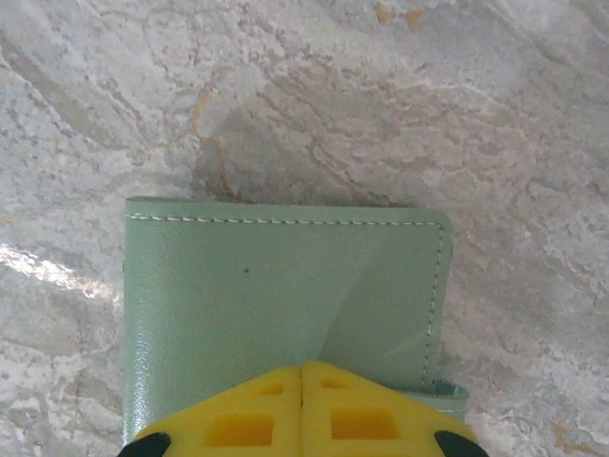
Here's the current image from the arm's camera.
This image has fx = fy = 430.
Euclidean distance the surface at [137, 266] to the surface at [472, 426] (inches) ... 4.0
front-most of the surface at [103, 386], the surface at [137, 266] ... surface at [137, 266]
the surface at [270, 315] distance from viewpoint (inches) ... 3.6
Euclidean the surface at [270, 315]–the surface at [172, 431] (inches) ... 1.3
